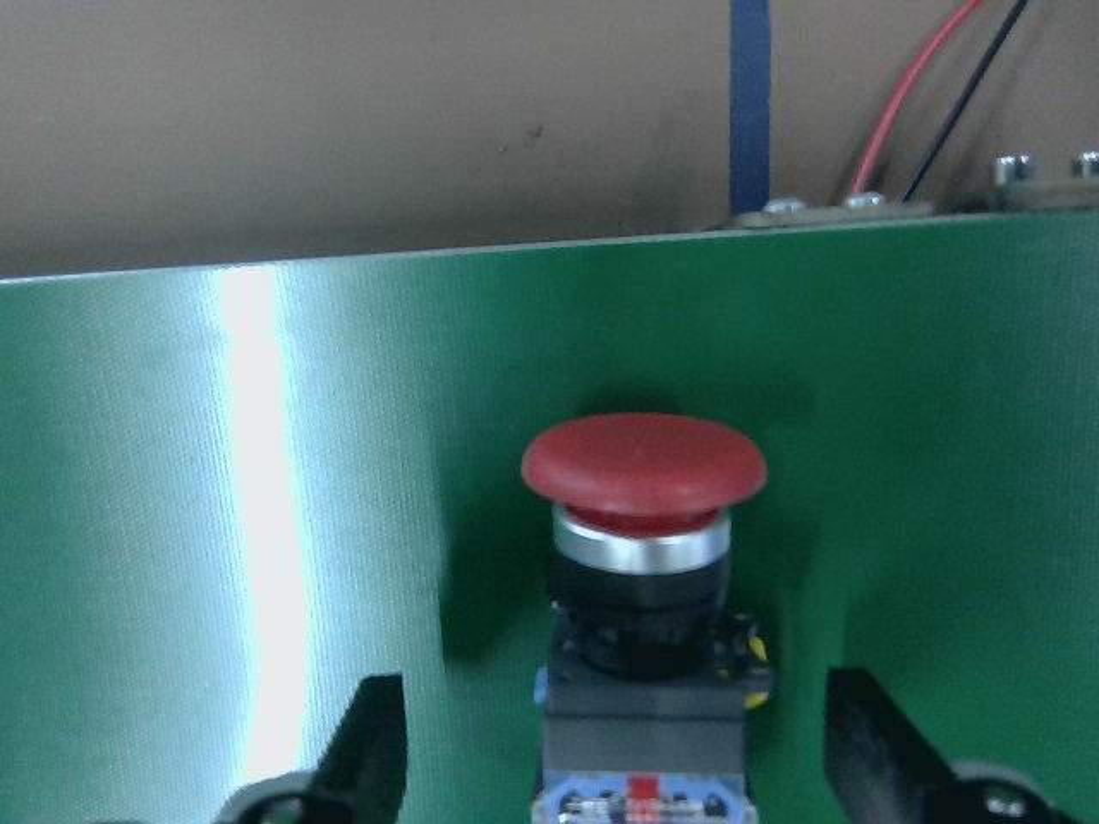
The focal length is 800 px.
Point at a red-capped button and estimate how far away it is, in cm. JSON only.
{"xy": [631, 472], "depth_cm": 12.9}
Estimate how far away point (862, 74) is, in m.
0.204
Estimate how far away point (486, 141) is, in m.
0.213
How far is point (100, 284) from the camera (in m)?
0.154
